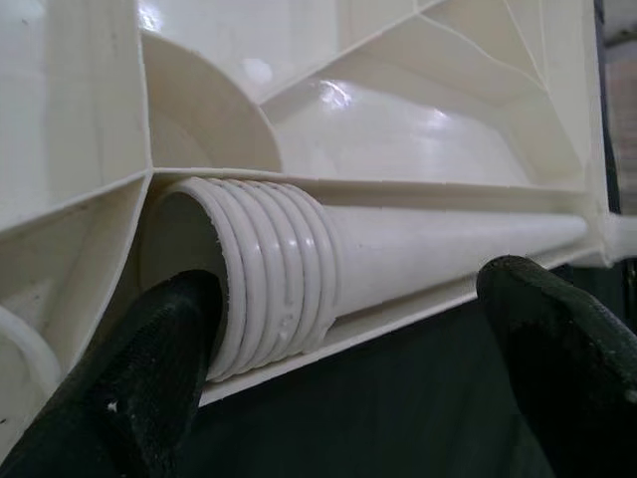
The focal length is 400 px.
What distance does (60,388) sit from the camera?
0.061 metres

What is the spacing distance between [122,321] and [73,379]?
0.012 meters

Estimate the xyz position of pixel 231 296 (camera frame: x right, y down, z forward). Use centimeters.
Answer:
(-1.8, 1.3, 8.1)

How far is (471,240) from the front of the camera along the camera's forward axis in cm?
15.5

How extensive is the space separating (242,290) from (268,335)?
0.013 m

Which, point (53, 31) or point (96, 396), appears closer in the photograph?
point (96, 396)

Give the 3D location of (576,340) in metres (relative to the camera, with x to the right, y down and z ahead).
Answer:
(0.041, 0.017, 0.064)

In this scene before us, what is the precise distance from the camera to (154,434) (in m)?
0.064

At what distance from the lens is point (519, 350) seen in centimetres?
8.0

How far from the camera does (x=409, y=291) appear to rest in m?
0.136

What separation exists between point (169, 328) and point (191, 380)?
1.4 cm

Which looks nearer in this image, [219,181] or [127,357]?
[127,357]

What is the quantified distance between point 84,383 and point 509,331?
0.256 ft

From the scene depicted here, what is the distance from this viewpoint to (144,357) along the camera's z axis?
0.206 ft

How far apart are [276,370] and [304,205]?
42mm

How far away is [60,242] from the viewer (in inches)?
3.65

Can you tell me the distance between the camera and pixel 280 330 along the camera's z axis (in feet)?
0.296

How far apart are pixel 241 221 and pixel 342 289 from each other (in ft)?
0.103

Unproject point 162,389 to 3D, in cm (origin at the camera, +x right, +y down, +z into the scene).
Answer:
(-2.6, 2.6, 6.7)

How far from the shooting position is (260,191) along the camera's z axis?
0.309ft
